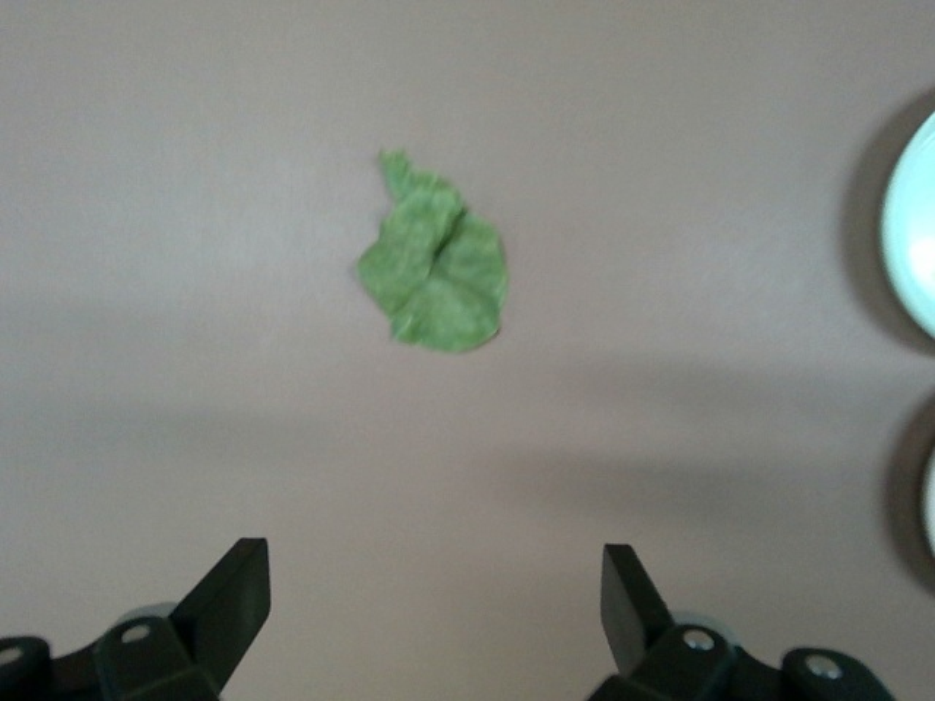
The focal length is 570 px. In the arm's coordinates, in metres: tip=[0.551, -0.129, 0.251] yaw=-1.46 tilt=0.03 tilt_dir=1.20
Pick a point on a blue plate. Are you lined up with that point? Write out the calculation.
Blue plate: at (910, 196)
Going straight down, the gripper lands at: (469, 415)
Gap right in the image ~ 0.305 m
Gap up in the image ~ 0.148 m
Image right, in the arm's axes = (cos(yaw), sin(yaw)) = (cos(-1.46), sin(-1.46)) = (0.111, -0.994)
Image up, in the arm's axes = (-sin(yaw), cos(yaw)) = (0.994, 0.111)
Move = gap right * image right + gap up * image up = 0.305 * (0.111, -0.994) + 0.148 * (0.994, 0.111) = (0.181, -0.287) m
Goal = tip + move = (0.551, -0.129) + (0.181, -0.287) = (0.732, -0.416) m
Distance to move = sqrt(0.181**2 + (-0.287)**2) = 0.339 m
Lined up (within 0.02 m)? 0.339 >= 0.02, so no
